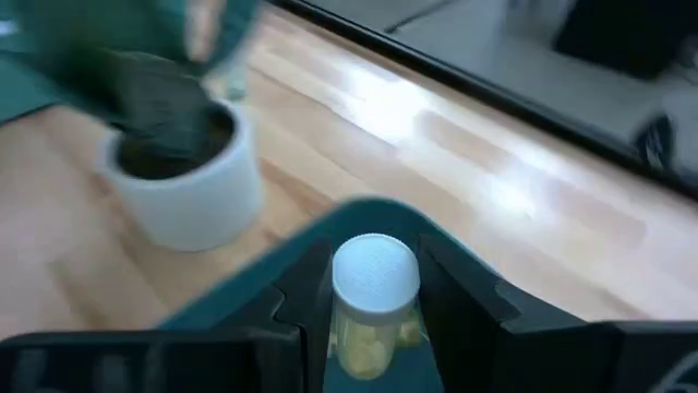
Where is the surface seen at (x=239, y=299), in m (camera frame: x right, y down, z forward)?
(-0.052, 0.051, 0.173)

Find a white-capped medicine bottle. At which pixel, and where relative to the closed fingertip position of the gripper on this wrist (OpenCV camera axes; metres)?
(373,300), offset (-0.004, 0.009, -0.017)

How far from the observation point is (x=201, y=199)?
22.7 cm

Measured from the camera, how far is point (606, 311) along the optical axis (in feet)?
0.786

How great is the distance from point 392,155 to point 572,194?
0.528 ft

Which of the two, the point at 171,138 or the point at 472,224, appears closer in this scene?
the point at 171,138

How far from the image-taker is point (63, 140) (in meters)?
0.347

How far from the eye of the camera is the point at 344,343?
11.2cm

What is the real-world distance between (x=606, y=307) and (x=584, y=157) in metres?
0.157

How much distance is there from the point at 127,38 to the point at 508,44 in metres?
2.455

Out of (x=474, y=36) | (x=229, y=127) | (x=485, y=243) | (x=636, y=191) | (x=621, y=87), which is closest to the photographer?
(x=229, y=127)

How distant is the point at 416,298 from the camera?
96 millimetres

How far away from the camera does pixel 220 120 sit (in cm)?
24.1

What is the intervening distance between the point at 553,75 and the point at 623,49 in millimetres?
361

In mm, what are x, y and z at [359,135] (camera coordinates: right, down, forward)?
(13, -58, 358)

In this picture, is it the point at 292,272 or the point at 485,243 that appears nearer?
the point at 292,272

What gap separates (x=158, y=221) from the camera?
0.235 metres

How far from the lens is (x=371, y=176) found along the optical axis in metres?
0.322
